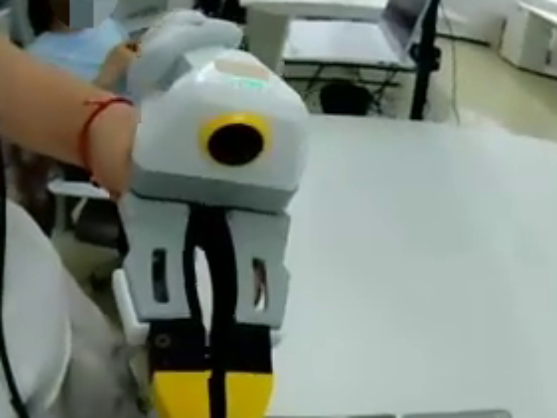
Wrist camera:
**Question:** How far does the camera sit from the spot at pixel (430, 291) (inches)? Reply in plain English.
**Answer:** The depth is 18.3 inches.

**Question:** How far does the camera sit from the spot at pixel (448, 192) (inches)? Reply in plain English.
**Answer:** The depth is 24.7 inches.

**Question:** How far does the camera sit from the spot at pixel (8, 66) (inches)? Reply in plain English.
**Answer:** The depth is 10.0 inches.

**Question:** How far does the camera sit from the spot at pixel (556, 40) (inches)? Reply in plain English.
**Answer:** The depth is 145.7 inches.

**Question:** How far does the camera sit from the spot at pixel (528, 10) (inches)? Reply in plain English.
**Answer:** The depth is 141.4 inches.

